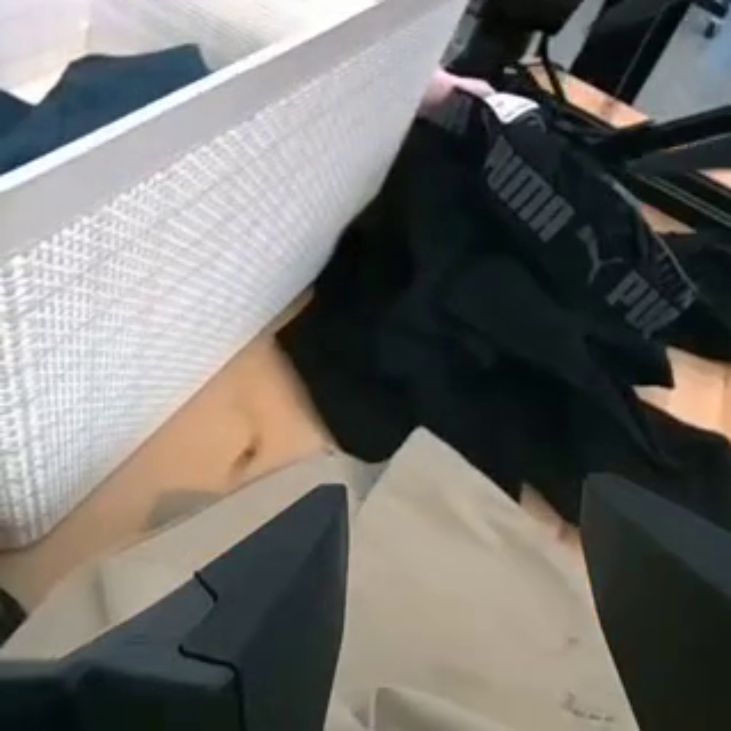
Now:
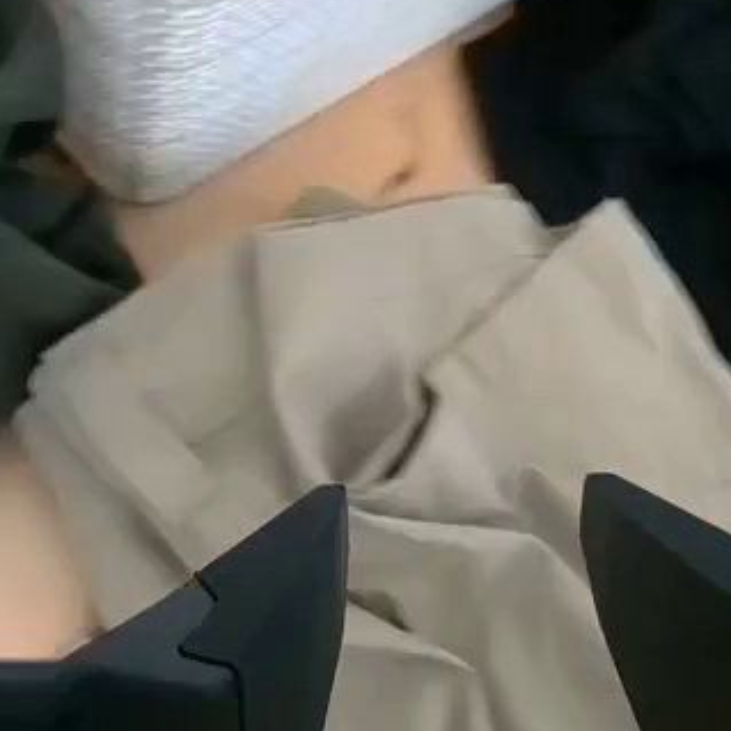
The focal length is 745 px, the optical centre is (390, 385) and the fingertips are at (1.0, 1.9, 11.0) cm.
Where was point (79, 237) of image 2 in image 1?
out of view
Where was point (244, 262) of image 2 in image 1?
[96, 586]
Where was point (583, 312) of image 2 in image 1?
[410, 530]
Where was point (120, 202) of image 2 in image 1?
out of view
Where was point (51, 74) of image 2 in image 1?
out of view
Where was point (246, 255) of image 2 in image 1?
[97, 579]
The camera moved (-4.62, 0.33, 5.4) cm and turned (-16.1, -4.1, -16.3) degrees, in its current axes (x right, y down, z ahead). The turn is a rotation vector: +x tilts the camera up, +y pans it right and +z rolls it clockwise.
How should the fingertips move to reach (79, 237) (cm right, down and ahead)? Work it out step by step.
Same point in image 1: out of view, so can't triangulate
Depth by eye ≈ 21.9 cm
Right of the camera = (x - centre x) × depth / focal length = (79 - 390) × 21.9 / 745 = -9.1 cm
Down from the camera = (y - centre y) × depth / focal length = (237 - 385) × 21.9 / 745 = -4.4 cm
Offset = (right, down, depth) - fingertips = (-9.1, -4.4, 21.9) - (1.0, 1.9, 11.0) = (-10.1, -6.3, 10.9) cm
Between the fingers? no
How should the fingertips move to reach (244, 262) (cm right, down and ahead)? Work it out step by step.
Same point in image 1: (96, 586)
Lens distortion: small
Without the rotation = (96, 586) rotated by (16.1, 4.1, 16.3) degrees = (147, 294)
Parallax in x = 147 - 244 = -97 px
Pixels from centre = 147 - 390 = -243 px
Depth = (focal length × move right - pixels from centre × move ahead) / parallax = (745 × (-4.62) - (-243) × 5.4) / (-97) = (-3441.9 - (-1312.2)) / (-97) = -2129.7 / (-97) = 22.0 cm
Right of the camera = (x - centre x) × depth / focal length = (244 - 390) × 22.0 / 745 = -4.3 cm
Down from the camera = (y - centre y) × depth / focal length = (262 - 385) × 22.0 / 745 = -3.6 cm
Offset = (right, down, depth) - fingertips = (-4.3, -3.6, 22.0) - (1.0, 1.9, 11.0) = (-5.3, -5.5, 11.0) cm
Between the fingers? no
